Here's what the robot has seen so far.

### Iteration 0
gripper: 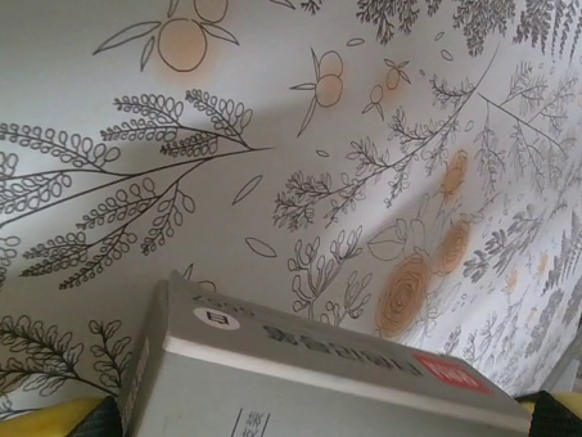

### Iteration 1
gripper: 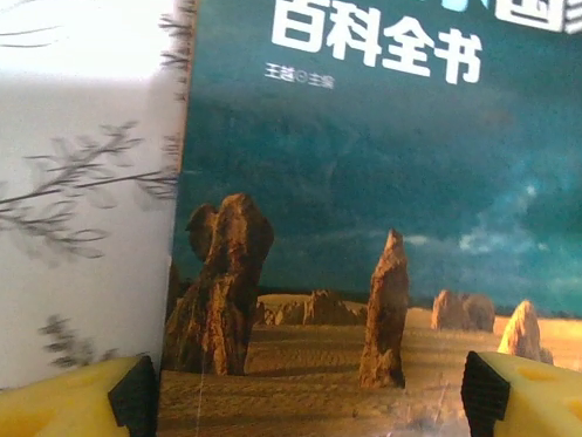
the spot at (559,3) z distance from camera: 0.108 meters
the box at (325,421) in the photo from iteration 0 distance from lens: 0.094 meters
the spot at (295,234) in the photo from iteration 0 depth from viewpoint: 0.147 meters
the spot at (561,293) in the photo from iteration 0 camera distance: 0.415 meters
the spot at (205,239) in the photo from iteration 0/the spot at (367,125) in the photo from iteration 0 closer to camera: The spot at (205,239) in the photo from iteration 0
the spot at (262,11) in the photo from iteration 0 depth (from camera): 0.117 meters
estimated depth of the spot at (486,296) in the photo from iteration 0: 0.283 meters
